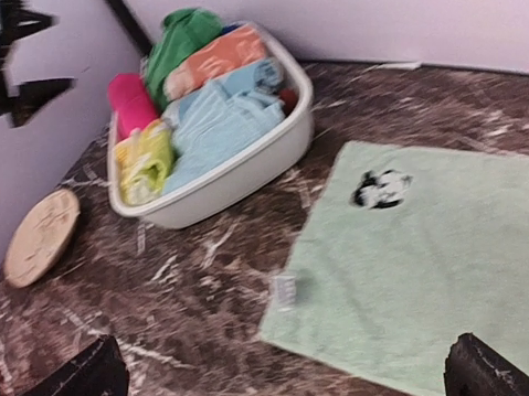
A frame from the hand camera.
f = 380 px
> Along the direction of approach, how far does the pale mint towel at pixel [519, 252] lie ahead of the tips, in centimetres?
16.1
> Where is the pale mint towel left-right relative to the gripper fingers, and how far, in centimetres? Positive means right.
+20.3
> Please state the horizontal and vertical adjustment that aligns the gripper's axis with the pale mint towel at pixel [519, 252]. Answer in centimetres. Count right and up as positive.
+20.3, -9.7
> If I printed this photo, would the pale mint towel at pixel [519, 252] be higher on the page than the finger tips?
yes
